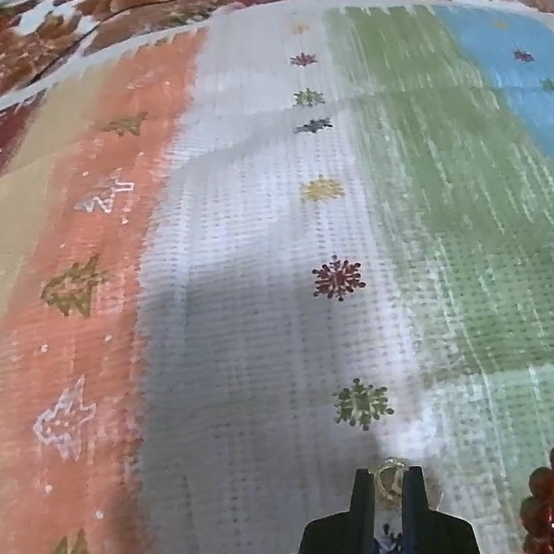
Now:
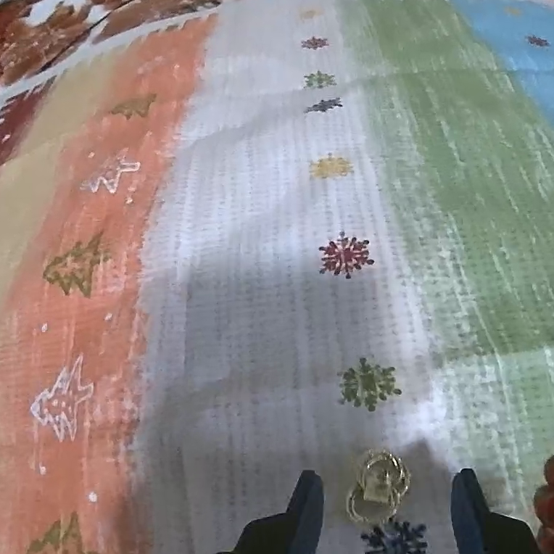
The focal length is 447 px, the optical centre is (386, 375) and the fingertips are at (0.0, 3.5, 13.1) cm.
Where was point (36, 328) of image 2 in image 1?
[36, 349]
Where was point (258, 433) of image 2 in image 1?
[258, 453]
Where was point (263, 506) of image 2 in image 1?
[265, 522]
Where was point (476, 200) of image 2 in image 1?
[463, 222]
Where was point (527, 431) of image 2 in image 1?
[513, 445]
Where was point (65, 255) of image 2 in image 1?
[63, 276]
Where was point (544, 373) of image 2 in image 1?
[529, 391]
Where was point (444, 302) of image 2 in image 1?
[433, 323]
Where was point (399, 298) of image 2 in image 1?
[389, 320]
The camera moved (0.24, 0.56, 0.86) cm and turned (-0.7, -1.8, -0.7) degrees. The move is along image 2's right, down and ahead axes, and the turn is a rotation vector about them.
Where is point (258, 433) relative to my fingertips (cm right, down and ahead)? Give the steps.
In image 1: (258, 453)
Lens distortion: small
Corrected for the turn = (258, 453) rotated by (0.7, 1.8, 0.7) degrees = (272, 445)
Shift in x = 272 − 258 = 14 px
Pixels from centre = 272 − 386 = -114 px
Depth = (focal length × move right − pixels from centre × move ahead) ÷ shift = (447 × 0.24 − (-114) × 0.86) ÷ 14 = (107.28 − (-98.04)) ÷ 14 = 205.32 ÷ 14 = 14.7 cm
Right of the camera ≈ -4.3 cm
Down from the camera ≈ 2.0 cm
From the fingertips = (right, down, depth) − fingertips = (-4.3, 2.0, 14.7) − (0.0, 3.5, 13.1) = (-4.3, -1.5, 1.6) cm
If I closed now, would that point be between the fingertips? no
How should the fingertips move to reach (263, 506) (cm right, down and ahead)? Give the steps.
In image 1: (265, 522)
Lens distortion: too large to triangulate
Depth by eye ≈ 13.9 cm
Right of the camera ≈ -4.0 cm
Down from the camera ≈ 4.3 cm
From the fingertips = (right, down, depth) − fingertips = (-4.0, 4.3, 13.9) − (0.0, 3.5, 13.1) = (-4.0, 0.8, 0.8) cm
If I closed now, would that point be between the fingertips? maybe
